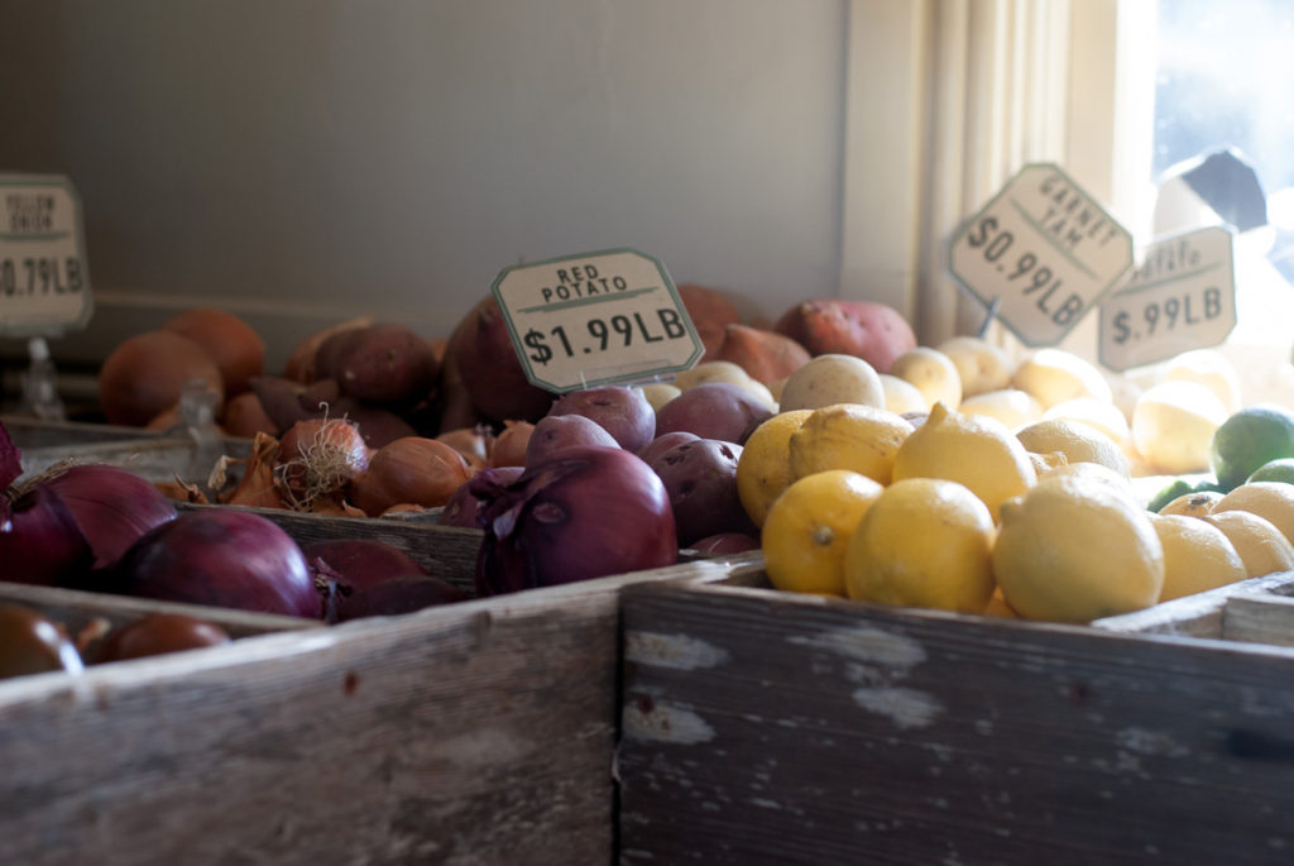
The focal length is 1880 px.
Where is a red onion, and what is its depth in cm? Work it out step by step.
Pixel: (221, 564)
Endpoints: (125, 554), (312, 578)
Size in pixels = √((312 − 125)² + (578 − 554)²) = 189 px
Real size ≈ 7.0 cm
Depth = focal length × real size / size in pixels = 1880 × 7.0 / 189 = 69.6 cm
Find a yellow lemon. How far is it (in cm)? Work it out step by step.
Pixel: (1077, 553)
Endpoints: (995, 544), (1163, 563)
Size in pixels = √((1163 − 995)² + (563 − 544)²) = 169 px
Real size ≈ 6.1 cm
Depth = focal length × real size / size in pixels = 1880 × 6.1 / 169 = 67.9 cm
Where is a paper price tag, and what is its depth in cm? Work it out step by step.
Pixel: (595, 320)
Endpoints: (499, 310), (699, 338)
Size in pixels = √((699 − 499)² + (338 − 310)²) = 202 px
Real size ≈ 10.6 cm
Depth = focal length × real size / size in pixels = 1880 × 10.6 / 202 = 98.7 cm
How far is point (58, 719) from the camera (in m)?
0.59
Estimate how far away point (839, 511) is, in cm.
72.2
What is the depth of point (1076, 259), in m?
1.32
